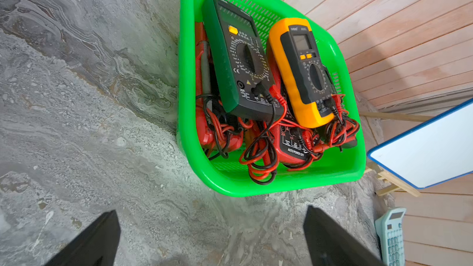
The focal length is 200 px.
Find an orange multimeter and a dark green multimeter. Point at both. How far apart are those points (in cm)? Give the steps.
Orange multimeter: at (306, 76), depth ≈ 25.2 cm
Dark green multimeter: at (237, 49), depth ≈ 23.7 cm
Difference in the image plane ≈ 9.4 cm
Depth difference = 25.2 - 23.7 = 1.5 cm
Straight-line distance = √(difference in the image plane² + depth difference²) = √(9.4² + 1.5²) = 9.5 cm
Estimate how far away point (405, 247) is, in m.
0.61
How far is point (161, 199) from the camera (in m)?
0.24
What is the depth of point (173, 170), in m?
0.26
